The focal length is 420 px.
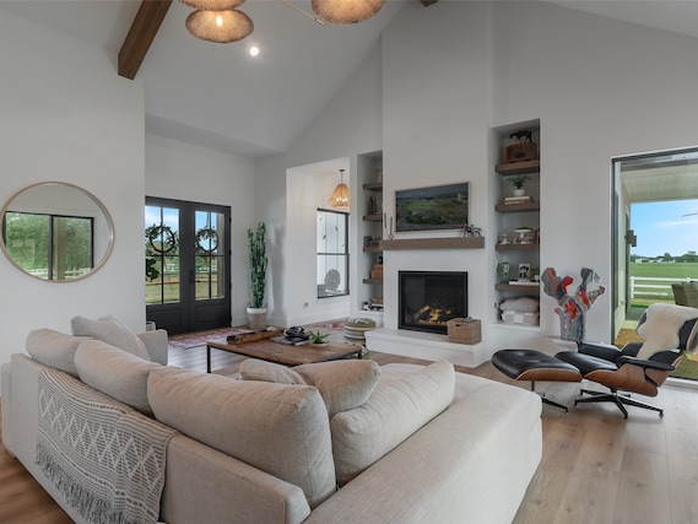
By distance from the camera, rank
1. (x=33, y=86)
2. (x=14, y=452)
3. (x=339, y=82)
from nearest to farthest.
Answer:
(x=14, y=452), (x=33, y=86), (x=339, y=82)

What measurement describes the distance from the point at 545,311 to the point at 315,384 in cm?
406

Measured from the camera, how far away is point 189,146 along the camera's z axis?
6462 mm

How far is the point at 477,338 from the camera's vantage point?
4889 millimetres

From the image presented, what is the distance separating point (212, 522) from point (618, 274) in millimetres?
4602

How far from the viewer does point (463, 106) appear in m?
5.06

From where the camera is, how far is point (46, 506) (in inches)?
80.1

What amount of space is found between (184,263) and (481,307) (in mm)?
4442

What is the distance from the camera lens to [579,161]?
4.52 meters

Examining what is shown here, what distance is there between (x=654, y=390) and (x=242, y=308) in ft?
19.5

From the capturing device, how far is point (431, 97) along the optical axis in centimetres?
529

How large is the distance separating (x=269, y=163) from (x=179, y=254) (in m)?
2.23

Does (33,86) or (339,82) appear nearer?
(33,86)

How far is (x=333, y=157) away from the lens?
648 cm

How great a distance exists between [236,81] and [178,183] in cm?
182

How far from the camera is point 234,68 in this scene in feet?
17.6

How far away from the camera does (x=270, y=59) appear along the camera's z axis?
5439 millimetres

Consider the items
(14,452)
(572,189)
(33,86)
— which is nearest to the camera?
(14,452)

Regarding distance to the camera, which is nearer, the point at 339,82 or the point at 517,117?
the point at 517,117

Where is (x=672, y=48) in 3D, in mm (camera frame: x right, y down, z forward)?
(3018, -1993, 4013)

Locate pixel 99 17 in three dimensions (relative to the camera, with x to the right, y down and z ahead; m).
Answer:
(-2.50, -2.45, 4.08)

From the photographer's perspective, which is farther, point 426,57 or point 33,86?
point 426,57

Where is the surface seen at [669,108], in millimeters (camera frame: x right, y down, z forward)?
(3002, -1440, 4036)
